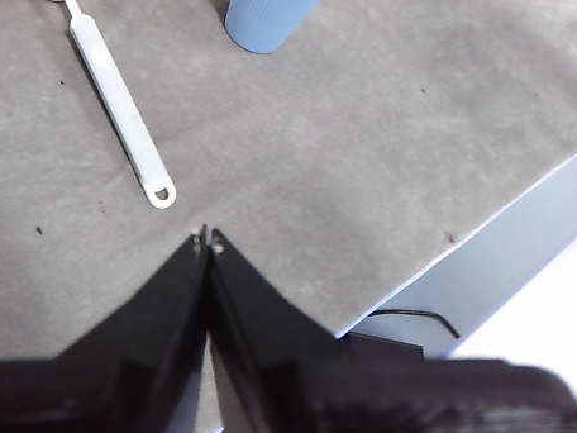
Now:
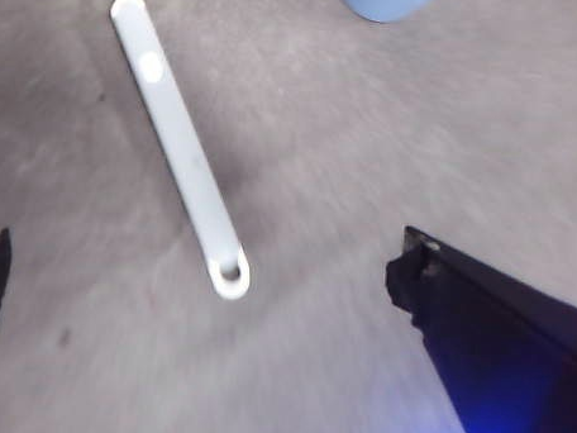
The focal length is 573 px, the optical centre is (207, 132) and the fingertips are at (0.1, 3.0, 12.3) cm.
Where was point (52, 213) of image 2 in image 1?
[26, 151]
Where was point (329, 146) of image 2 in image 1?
[227, 123]
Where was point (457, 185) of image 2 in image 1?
[315, 151]
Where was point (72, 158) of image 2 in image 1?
[41, 118]
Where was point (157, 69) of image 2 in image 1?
[105, 59]
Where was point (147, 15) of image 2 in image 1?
[96, 27]
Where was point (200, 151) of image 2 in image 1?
[137, 112]
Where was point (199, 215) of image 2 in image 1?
[137, 154]
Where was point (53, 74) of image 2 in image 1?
[26, 65]
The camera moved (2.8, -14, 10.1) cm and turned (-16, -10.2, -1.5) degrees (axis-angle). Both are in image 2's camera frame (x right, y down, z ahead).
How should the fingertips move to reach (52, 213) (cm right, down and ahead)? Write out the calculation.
Same point in image 1: (26, 151)
Lens distortion: small
Without the rotation = (26, 151) rotated by (16, 10.2, 1.5) degrees = (132, -13)
Parallax in y = -13 - 213 = -226 px
Pixels from centre = -13 - 132 = -145 px
Depth = (focal length × move down - pixels from centre × move ahead) / parallax = (573 × (-14) - (-145) × 10.1) / (-226) = (-8022 - (-1464.5)) / (-226) = -6557.5 / (-226) = 29.0 cm
Right of the camera = (x - centre x) × depth / focal length = (52 - 207) × 29.0 / 573 = -7.8 cm
Down from the camera = (y - centre y) × depth / focal length = (213 - 132) × 29.0 / 573 = 4.1 cm
Offset = (right, down, depth) - fingertips = (-7.8, 4.1, 29.0) - (0.1, 3.0, 12.3) = (-7.9, 1.1, 16.7) cm
Would the fingertips close on that exact spot? no
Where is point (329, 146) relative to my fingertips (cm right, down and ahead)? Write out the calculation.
Same point in image 1: (227, 123)
Lens distortion: small
Without the rotation = (227, 123) rotated by (16, 10.2, 1.5) degrees = (337, -43)
Parallax in y = -43 - 146 = -189 px
Pixels from centre = -43 - 132 = -175 px
Depth = (focal length × move down - pixels from centre × move ahead) / parallax = (573 × (-14) - (-175) × 10.1) / (-189) = (-8022 - (-1767.5)) / (-189) = -6254.5 / (-189) = 33.1 cm
Right of the camera = (x - centre x) × depth / focal length = (329 - 207) × 33.1 / 573 = 7.0 cm
Down from the camera = (y - centre y) × depth / focal length = (146 - 132) × 33.1 / 573 = 0.8 cm
Offset = (right, down, depth) - fingertips = (7.0, 0.8, 33.1) - (0.1, 3.0, 12.3) = (6.9, -2.2, 20.8) cm
Would the fingertips close on that exact spot? no
